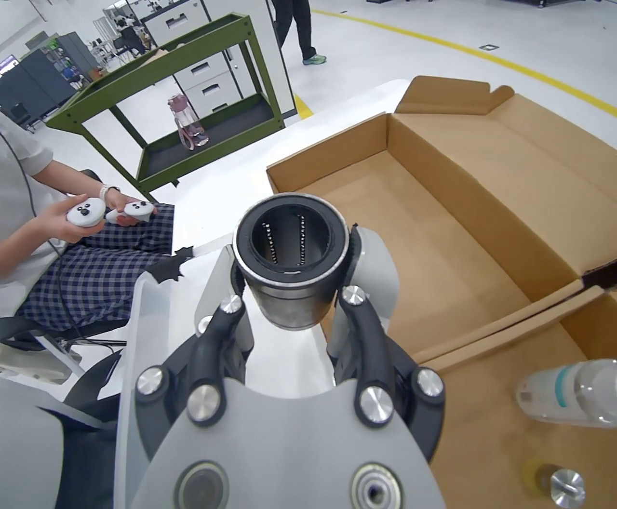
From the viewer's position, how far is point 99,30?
14.760ft

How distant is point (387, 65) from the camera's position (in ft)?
6.247

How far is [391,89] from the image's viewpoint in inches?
19.88

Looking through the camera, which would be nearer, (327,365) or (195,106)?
(327,365)

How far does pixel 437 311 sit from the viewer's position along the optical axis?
0.802 ft

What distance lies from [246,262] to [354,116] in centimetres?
50.0

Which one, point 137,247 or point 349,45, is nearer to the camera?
point 137,247

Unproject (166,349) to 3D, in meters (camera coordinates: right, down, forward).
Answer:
(-0.185, 0.146, 0.312)

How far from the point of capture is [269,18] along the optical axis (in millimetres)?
1440

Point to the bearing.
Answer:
(291, 271)

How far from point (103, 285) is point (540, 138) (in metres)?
0.890

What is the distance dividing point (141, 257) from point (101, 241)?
0.173m

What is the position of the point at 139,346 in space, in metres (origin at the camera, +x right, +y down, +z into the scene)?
(-0.168, 0.108, 0.234)

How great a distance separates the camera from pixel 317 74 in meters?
2.174

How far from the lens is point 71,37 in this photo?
4.232 m

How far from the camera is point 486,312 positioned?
0.747ft

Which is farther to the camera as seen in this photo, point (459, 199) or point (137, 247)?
point (137, 247)

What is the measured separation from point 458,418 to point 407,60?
2523 mm
